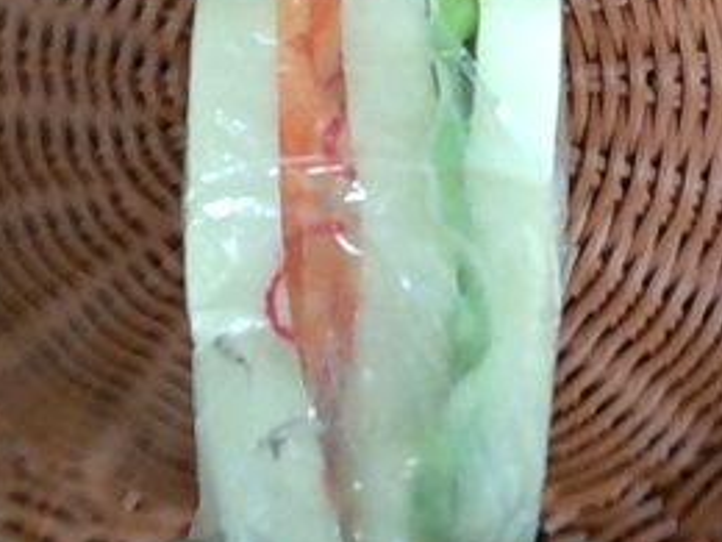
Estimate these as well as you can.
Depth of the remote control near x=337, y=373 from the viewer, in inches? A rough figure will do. Not in this picture
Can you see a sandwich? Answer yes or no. Yes
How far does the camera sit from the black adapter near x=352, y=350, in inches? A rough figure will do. Not in view
